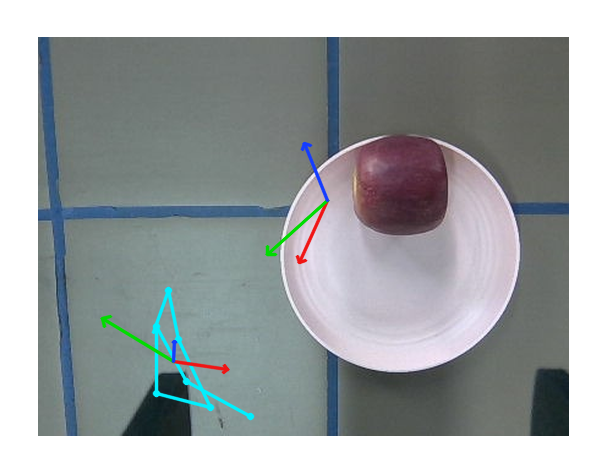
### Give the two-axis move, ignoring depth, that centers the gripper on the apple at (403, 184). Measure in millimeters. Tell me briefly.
Shift it 43mm right and 31mm up.

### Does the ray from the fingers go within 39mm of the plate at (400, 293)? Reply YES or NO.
NO

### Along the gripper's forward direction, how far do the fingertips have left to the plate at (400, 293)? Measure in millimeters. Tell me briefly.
Close to 333mm.

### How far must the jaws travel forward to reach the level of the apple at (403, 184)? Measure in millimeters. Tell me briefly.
Around 266mm to go.

